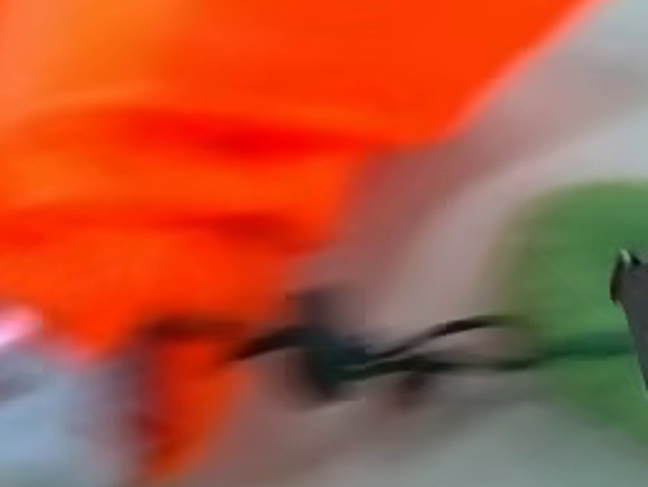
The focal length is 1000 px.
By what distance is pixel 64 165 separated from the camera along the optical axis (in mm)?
189

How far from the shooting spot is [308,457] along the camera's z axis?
184 mm

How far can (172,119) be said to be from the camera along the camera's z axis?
0.202 m

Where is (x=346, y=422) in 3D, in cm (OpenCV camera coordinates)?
(0.4, 3.3, 18.7)

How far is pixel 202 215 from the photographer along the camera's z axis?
0.189 meters

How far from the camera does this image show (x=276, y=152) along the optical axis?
8.27 inches

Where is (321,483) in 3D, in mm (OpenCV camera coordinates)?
(-1, 42, 180)

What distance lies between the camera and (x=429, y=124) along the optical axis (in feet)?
0.748

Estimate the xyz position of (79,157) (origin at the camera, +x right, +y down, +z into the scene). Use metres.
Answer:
(-0.048, -0.017, 0.192)

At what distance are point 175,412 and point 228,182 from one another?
47 millimetres

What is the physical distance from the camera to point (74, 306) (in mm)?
174

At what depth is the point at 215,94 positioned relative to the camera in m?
0.209

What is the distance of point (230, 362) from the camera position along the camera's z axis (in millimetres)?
191
